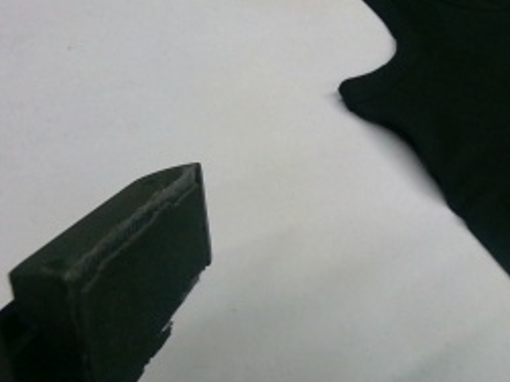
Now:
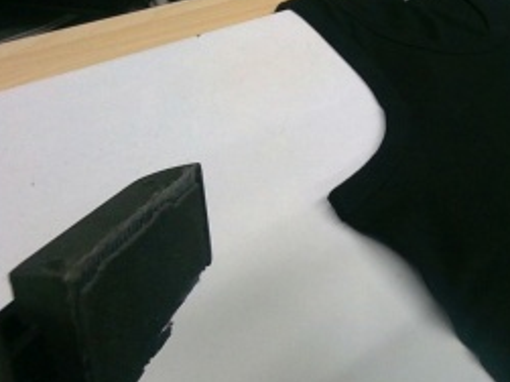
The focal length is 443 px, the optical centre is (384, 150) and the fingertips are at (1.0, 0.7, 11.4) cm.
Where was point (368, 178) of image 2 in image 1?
[377, 81]
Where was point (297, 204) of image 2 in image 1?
[310, 93]
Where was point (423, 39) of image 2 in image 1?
out of view
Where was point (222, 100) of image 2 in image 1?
[248, 13]
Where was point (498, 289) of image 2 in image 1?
[489, 174]
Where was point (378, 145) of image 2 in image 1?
[388, 60]
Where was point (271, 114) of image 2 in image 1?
[292, 28]
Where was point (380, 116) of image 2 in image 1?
[392, 42]
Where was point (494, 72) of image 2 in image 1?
[500, 25]
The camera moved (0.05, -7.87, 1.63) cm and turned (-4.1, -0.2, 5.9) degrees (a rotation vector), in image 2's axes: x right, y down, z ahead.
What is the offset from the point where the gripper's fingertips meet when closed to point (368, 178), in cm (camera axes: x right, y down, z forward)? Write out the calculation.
Same point in image 1: (377, 81)
Lens distortion: small
Without the rotation = (377, 81) rotated by (4.1, 0.2, -5.9) degrees = (370, 49)
Shift in y = 49 - 178 = -129 px
Pixels from centre = 49 - 150 = -101 px
Depth = (focal length · move down - pixels from centre · move ahead) / shift = (443 · (-7.87) - (-101) · 1.63) / (-129) = (-3486.41 - (-164.63)) / (-129) = -3321.78 / (-129) = 25.8 cm
Right of the camera = (x - centre x) · depth / focal length = (368 - 384) · 25.8 / 443 = -0.9 cm
Down from the camera = (y - centre y) · depth / focal length = (178 - 150) · 25.8 / 443 = 1.6 cm
Offset = (right, down, depth) - fingertips = (-0.9, 1.6, 25.8) - (1.0, 0.7, 11.4) = (-1.9, 0.9, 14.4) cm
If I closed now, would that point be between the fingertips? no
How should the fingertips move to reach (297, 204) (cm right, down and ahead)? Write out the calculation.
Same point in image 1: (310, 93)
Lens distortion: small
Without the rotation = (310, 93) rotated by (4.1, 0.2, -5.9) degrees = (304, 68)
Shift in y = 68 - 204 = -136 px
Pixels from centre = 68 - 150 = -82 px
Depth = (focal length · move down - pixels from centre · move ahead) / shift = (443 · (-7.87) - (-82) · 1.63) / (-136) = (-3486.41 - (-133.66)) / (-136) = -3352.75 / (-136) = 24.7 cm
Right of the camera = (x - centre x) · depth / focal length = (297 - 384) · 24.7 / 443 = -4.9 cm
Down from the camera = (y - centre y) · depth / focal length = (204 - 150) · 24.7 / 443 = 3.0 cm
Offset = (right, down, depth) - fingertips = (-4.9, 3.0, 24.7) - (1.0, 0.7, 11.4) = (-5.9, 2.3, 13.3) cm
If I closed now, would that point be between the fingertips? no
